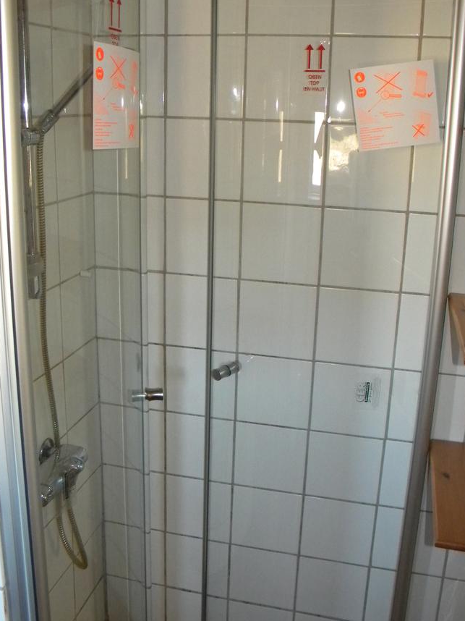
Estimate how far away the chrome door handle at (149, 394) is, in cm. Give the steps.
Edges: (131, 395), (164, 394)
Real size ≈ 7.8 cm
Size in the image = √((164 - 131)² + (395 - 394)²) = 33 px
Focal length ≈ 640 px
Distance = focal length × real size / size in the image = 640 × 7.8 / 33 = 151.3 cm
